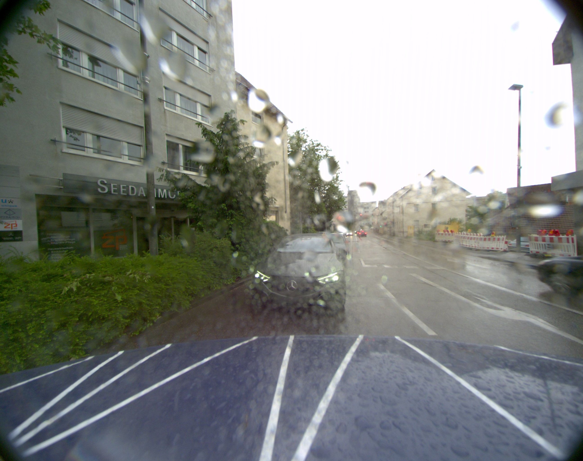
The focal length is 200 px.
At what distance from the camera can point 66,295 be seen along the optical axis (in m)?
2.78

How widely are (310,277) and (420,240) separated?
27891 millimetres

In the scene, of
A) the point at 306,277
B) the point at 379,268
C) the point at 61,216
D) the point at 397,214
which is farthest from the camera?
the point at 397,214

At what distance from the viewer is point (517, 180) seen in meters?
12.3

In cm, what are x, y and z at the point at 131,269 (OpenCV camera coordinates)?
(-295, 67, 375)

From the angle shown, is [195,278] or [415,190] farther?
[415,190]

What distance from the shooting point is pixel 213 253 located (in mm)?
5523

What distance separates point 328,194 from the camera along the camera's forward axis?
32.0 meters

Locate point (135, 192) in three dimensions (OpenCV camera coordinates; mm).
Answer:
(-6032, -1538, 7847)

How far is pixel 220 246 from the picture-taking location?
5692 millimetres

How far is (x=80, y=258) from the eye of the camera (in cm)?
865

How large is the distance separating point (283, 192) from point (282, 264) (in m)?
14.2

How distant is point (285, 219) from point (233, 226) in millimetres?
11858

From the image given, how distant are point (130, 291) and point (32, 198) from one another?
20.5 ft

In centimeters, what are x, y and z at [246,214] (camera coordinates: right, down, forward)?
(-160, -62, 704)

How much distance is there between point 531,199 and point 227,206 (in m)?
51.8

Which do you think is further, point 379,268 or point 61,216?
point 61,216

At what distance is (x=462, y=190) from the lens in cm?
3456

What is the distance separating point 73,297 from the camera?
8.62 ft

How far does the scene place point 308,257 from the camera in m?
5.06

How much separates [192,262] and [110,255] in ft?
23.9

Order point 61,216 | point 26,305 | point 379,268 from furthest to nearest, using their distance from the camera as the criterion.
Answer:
point 61,216
point 379,268
point 26,305

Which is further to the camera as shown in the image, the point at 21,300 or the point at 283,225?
the point at 283,225
